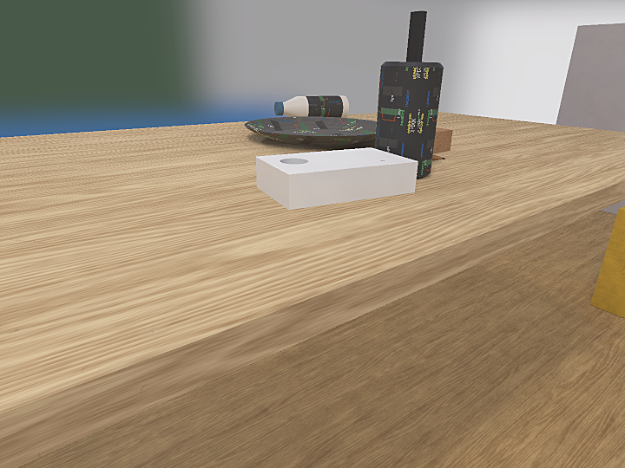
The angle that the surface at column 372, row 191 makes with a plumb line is 0 deg.
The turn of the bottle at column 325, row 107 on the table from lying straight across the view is 22 deg.
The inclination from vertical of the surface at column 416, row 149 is 0 deg.
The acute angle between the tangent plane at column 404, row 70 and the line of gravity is 2 deg.
